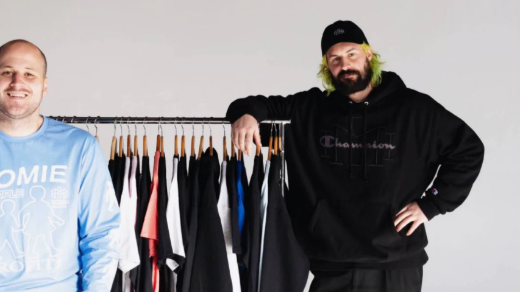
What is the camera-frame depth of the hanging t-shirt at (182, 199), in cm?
256.4
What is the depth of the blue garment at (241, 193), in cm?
257.0
